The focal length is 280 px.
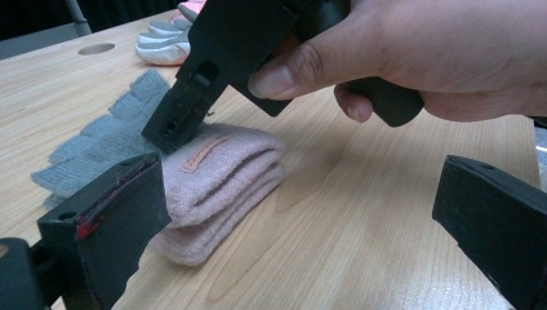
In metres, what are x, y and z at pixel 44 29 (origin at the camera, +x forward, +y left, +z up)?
(1.358, 1.120, 0.617)

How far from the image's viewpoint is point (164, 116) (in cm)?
15.1

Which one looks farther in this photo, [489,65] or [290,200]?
[290,200]

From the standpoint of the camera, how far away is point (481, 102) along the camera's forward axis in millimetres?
121

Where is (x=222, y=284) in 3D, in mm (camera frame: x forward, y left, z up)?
(131, 24, -61)

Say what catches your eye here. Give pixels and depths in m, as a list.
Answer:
- pink ribbed cuff [219,177]: 0.136 m

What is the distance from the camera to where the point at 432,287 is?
0.13 metres

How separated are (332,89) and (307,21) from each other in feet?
0.53

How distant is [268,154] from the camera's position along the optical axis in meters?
0.16

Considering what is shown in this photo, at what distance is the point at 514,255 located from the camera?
0.220 feet

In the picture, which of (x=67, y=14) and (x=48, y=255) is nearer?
(x=48, y=255)

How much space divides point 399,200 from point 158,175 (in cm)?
13.8

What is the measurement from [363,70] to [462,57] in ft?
0.11

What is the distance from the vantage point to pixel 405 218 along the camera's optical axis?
0.16 meters

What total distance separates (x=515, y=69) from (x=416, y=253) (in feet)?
0.30

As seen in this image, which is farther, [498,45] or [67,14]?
[67,14]

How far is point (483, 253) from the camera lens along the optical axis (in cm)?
7.5

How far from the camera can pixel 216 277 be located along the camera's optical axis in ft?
0.44
